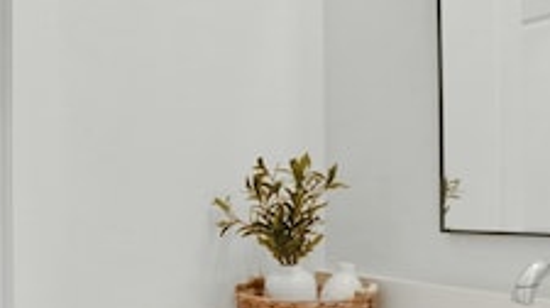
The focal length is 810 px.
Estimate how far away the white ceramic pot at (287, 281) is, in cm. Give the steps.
Edges: (263, 283), (317, 283)
True span ≈ 11.5 cm
Span in the image = 317 - 263 = 54 px
Distance = focal length * true span / span in the image = 810 * 11.5 / 54 = 172.5 cm
